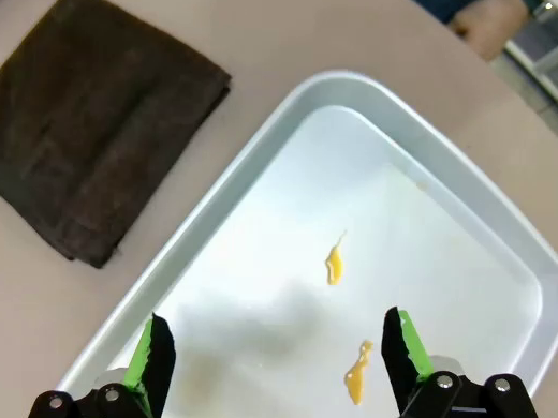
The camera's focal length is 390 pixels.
Between the point at (333, 69) and the point at (4, 172), the one that lies farther from the camera is the point at (333, 69).
The depth of the tray at (349, 80) is 25.9 centimeters.
Checking the point at (341, 273) against the point at (461, 115), the one with less depth is the point at (341, 273).
From the viewpoint of this photo, the point at (254, 326) is 24.3 centimeters away.
